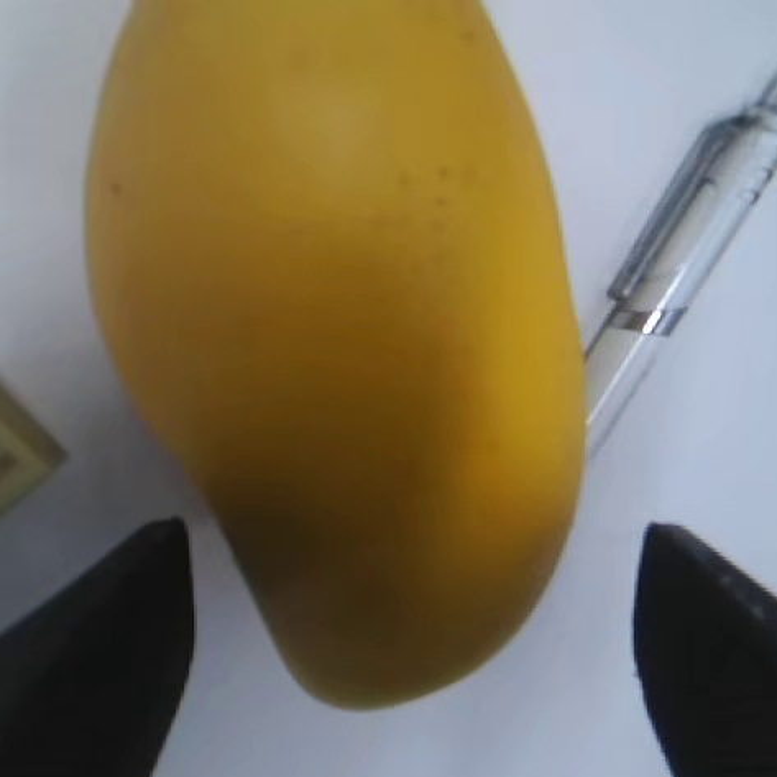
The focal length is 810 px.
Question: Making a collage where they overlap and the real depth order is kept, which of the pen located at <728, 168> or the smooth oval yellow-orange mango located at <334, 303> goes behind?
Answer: The pen.

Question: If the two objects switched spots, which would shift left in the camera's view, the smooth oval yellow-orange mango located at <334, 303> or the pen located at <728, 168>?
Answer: The pen.

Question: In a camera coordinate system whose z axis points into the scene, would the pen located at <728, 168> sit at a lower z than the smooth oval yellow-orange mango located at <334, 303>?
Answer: No.

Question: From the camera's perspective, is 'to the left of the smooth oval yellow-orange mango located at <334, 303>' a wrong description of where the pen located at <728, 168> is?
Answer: Yes.

